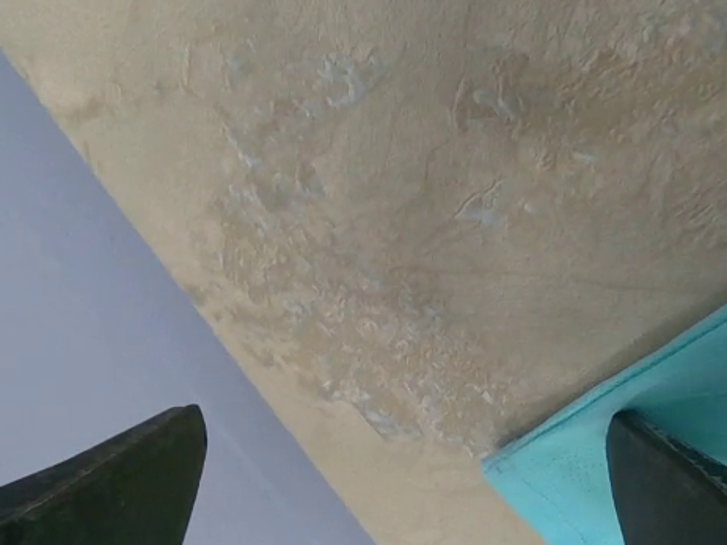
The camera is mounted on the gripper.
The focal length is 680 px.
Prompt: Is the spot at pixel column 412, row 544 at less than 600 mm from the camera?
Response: yes

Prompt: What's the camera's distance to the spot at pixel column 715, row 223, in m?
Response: About 0.103 m.

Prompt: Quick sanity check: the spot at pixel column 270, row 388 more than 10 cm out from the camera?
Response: yes

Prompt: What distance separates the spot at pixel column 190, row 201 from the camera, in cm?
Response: Roughly 19.5 cm.

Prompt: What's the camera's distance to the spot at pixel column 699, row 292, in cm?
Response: Looks like 11.3 cm.

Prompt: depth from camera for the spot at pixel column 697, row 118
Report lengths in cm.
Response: It's about 9.6 cm away.

